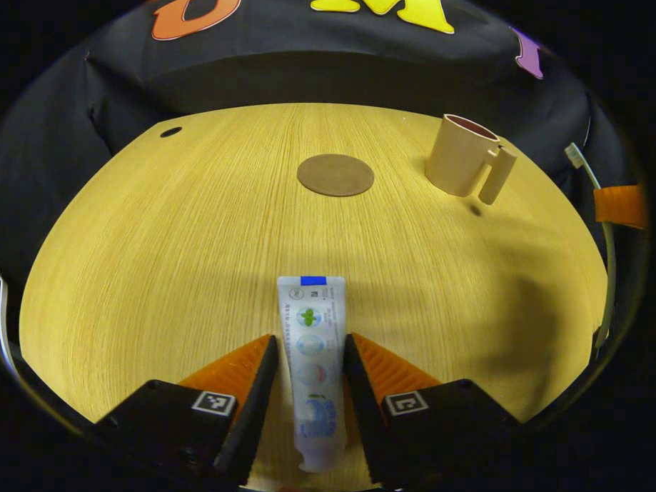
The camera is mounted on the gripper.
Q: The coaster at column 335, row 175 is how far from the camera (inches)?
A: Depth: 9.7 in.
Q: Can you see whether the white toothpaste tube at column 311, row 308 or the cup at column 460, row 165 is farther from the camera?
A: Farther: the cup
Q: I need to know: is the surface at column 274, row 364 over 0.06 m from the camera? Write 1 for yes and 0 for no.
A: 1
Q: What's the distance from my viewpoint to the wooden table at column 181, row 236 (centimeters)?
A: That's 18.0 cm.
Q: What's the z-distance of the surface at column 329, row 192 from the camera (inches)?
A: Roughly 8.9 in from the viewpoint.
